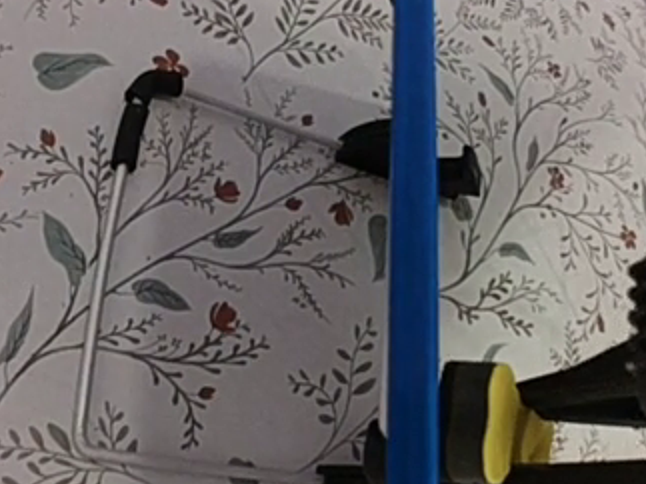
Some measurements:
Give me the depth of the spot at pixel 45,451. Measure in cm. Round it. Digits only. 21
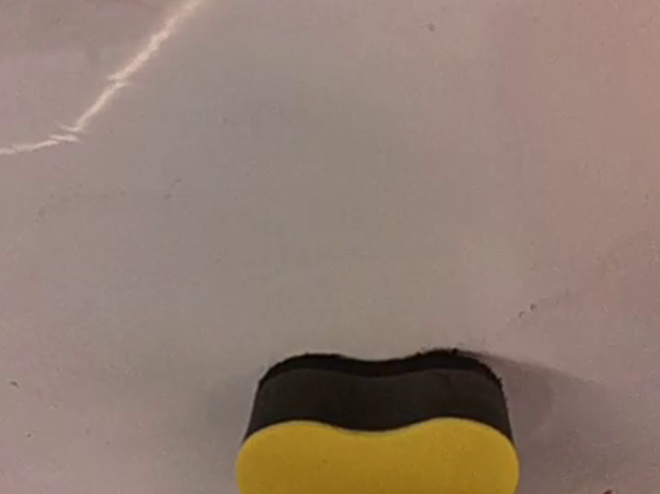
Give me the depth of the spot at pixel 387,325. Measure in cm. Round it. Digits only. 8
